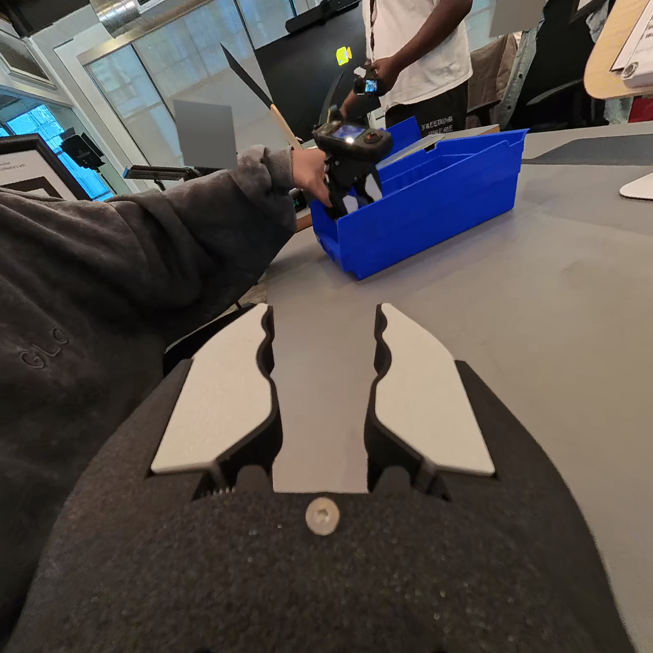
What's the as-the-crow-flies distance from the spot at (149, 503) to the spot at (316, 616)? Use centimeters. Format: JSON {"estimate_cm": 3.7}
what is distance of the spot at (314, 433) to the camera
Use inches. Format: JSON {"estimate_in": 9.4}
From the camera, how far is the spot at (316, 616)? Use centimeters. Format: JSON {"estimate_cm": 3.9}
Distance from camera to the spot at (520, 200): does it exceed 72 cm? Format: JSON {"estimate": false}
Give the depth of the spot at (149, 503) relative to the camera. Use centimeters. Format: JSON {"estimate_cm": 5.4}
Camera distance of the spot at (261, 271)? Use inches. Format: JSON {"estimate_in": 21.5}
